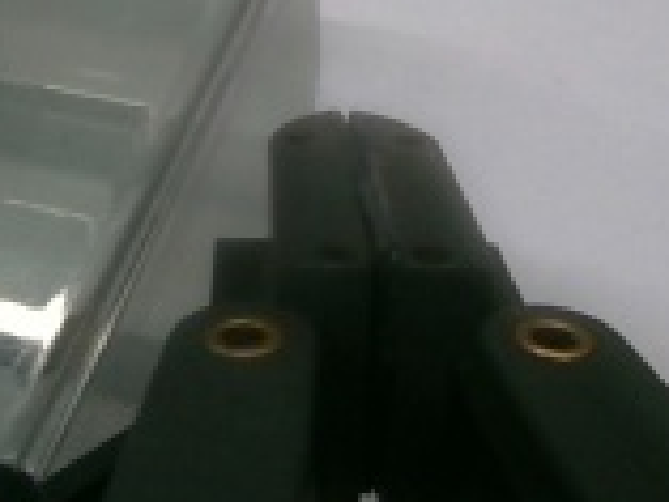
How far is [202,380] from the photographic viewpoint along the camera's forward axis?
0.219 feet

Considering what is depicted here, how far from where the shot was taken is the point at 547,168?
0.156 meters

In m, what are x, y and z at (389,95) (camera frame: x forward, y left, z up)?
(0.165, -0.010, 0.028)

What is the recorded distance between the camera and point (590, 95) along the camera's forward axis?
0.541 feet

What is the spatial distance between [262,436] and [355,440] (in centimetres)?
2.0

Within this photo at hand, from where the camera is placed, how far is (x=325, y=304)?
0.077m

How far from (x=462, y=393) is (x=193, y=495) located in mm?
25

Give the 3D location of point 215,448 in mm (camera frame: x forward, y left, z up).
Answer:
(61, 8, -13)

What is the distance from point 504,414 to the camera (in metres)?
0.066

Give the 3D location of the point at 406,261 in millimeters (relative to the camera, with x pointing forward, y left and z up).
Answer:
(76, -6, -1)

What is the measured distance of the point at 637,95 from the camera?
165 millimetres

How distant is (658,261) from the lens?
0.145 m

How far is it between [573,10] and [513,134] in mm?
35

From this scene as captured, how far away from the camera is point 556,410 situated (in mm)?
64

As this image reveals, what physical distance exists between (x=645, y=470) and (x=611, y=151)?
0.352ft

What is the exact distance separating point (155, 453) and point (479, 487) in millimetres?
26

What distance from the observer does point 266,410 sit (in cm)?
6.4
